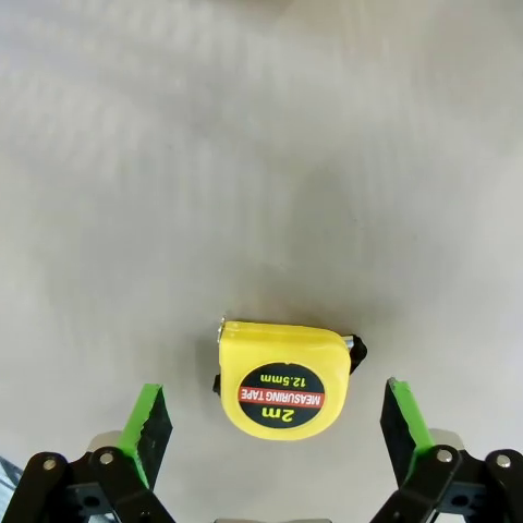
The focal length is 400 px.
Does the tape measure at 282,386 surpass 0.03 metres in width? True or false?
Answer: true
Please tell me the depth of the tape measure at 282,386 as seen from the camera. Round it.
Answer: ~17 centimetres
